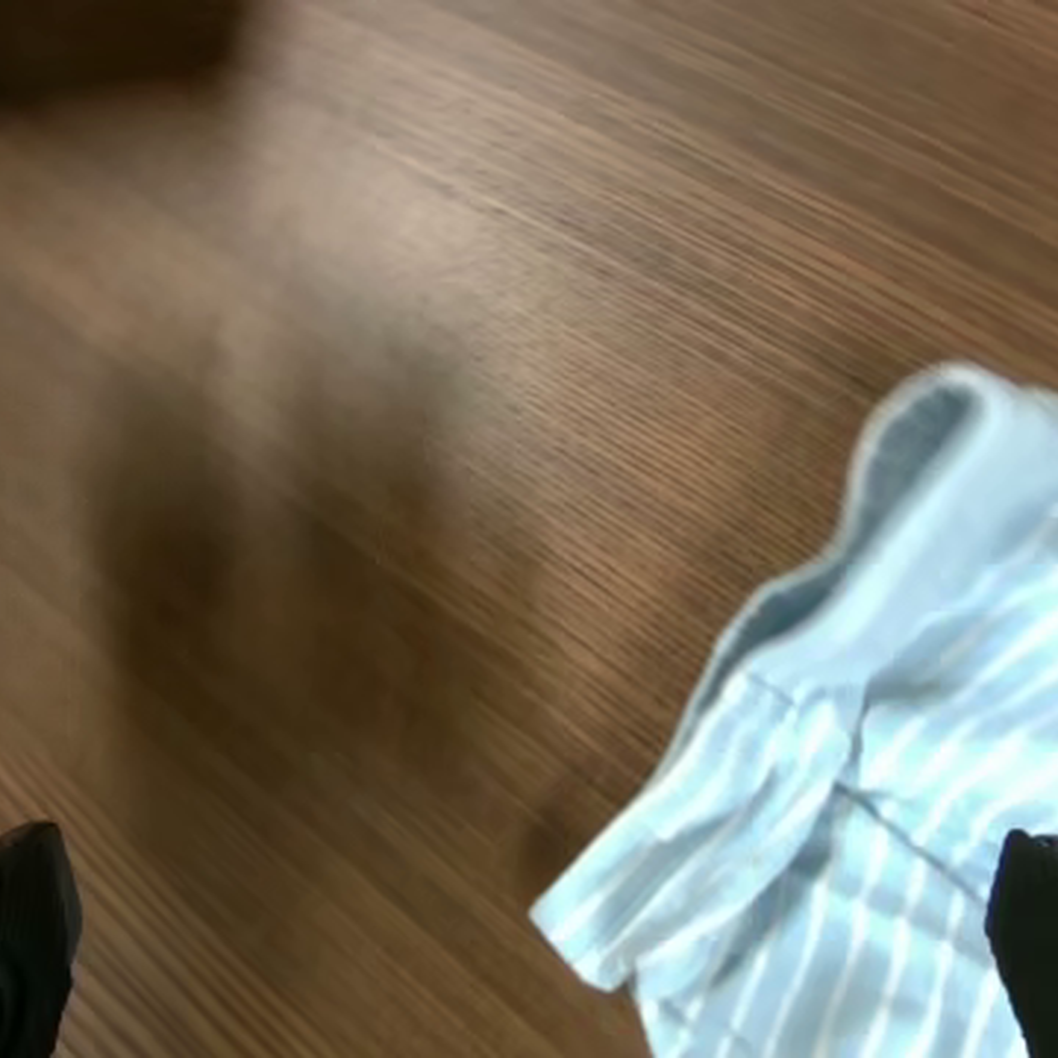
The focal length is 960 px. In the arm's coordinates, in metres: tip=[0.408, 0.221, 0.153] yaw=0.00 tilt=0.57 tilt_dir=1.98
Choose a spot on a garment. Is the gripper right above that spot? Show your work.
Garment: at (1038, 665)
Where the gripper would land: (703, 720)
Offset right in the image ≈ 0.080 m
Offset up in the image ≈ 0.015 m
Image right, in the arm's axes = (cos(yaw), sin(yaw)) = (cos(0.00), sin(0.00)) = (1.000, 0.000)
Image up, in the arm's axes = (-sin(yaw), cos(yaw)) = (0.000, 1.000)
Move = offset right × image right + offset up × image up = 0.080 × (1.000, 0.000) + 0.015 × (0.000, 1.000) = (0.080, 0.015) m
New position = tip + move = (0.408, 0.221) + (0.080, 0.015) = (0.488, 0.236) m
Distance to move = √(0.080² + 0.015²) = 0.081 m
Lined up (within 0.02 m)? 0.081 ≥ 0.02, so no
